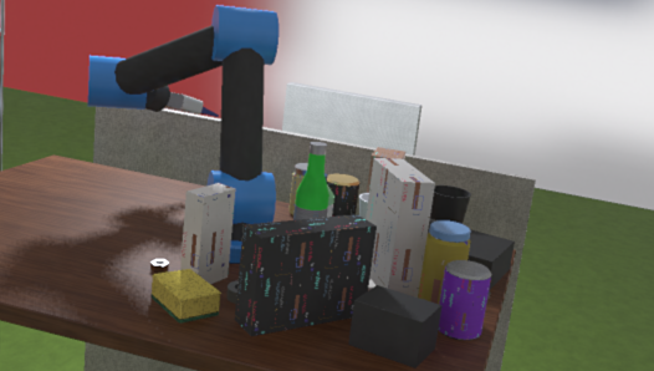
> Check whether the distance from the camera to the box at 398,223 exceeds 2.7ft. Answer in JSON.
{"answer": true}
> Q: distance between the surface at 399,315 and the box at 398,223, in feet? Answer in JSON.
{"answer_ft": 0.7}
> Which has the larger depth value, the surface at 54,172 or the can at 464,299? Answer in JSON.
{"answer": "surface at 54,172"}
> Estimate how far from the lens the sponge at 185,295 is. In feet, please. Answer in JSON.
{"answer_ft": 4.0}
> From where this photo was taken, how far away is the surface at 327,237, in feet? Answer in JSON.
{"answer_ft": 4.0}
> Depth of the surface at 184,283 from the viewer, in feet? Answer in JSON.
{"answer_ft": 4.1}
